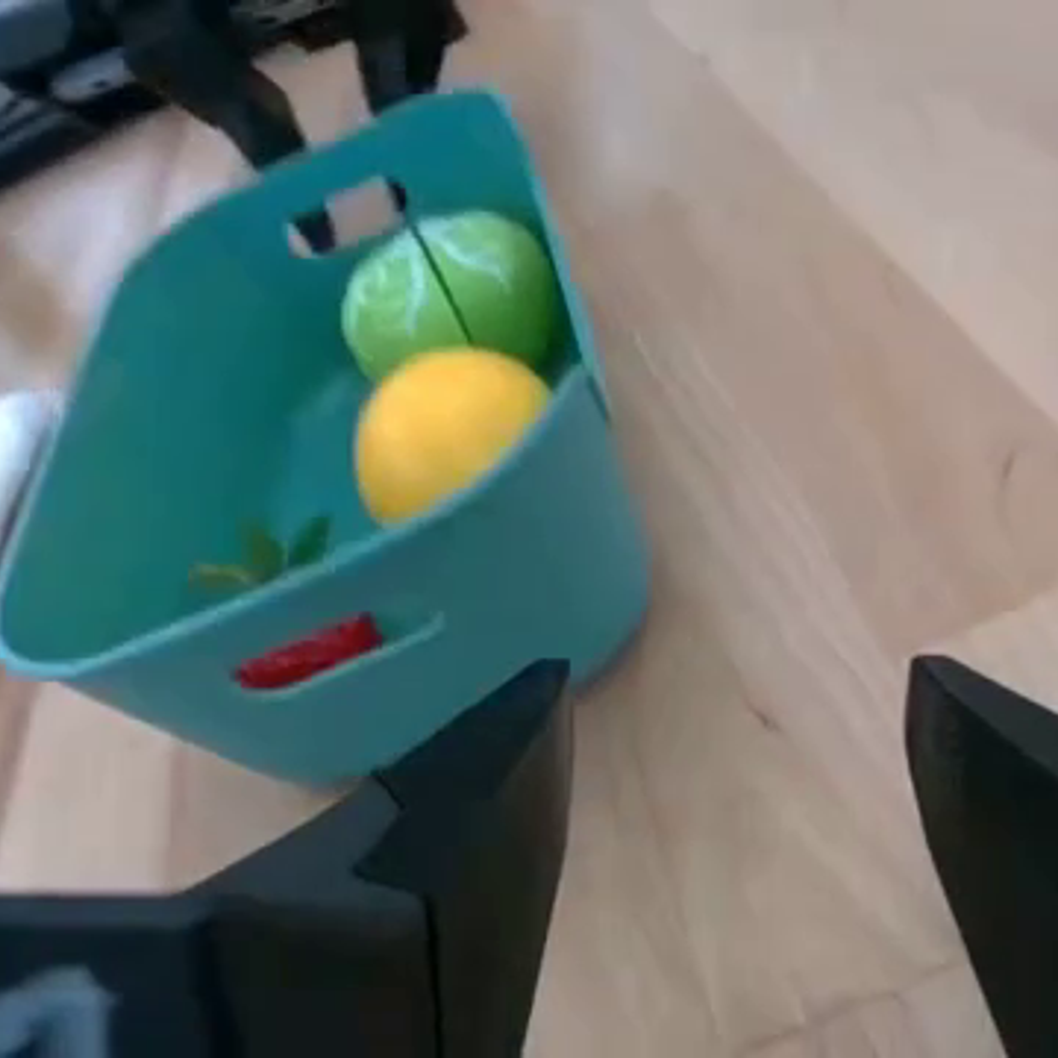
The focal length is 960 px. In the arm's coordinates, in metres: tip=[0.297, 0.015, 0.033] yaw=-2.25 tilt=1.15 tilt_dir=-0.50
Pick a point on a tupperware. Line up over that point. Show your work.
Tupperware: pixel (171, 442)
Where the gripper would land: (845, 860)
Error right in the picture ≈ -0.127 m
Error up in the picture ≈ 0.097 m
Picture right, in the arm's axes = (cos(yaw), sin(yaw)) = (cos(-2.25), sin(-2.25)) = (-0.628, -0.778)
Picture up, in the arm's axes = (-sin(yaw), cos(yaw)) = (0.778, -0.628)
Move = error right × picture right + error up × picture up = -0.127 × (-0.628, -0.778) + 0.097 × (0.778, -0.628) = (0.155, 0.038) m
Target = tip + move = (0.297, 0.015) + (0.155, 0.038) = (0.452, 0.053) m
Length of the move = √(0.155² + 0.038²) = 0.160 m
Already lined up (within 0.02 m)? 0.160 ≥ 0.02, so no
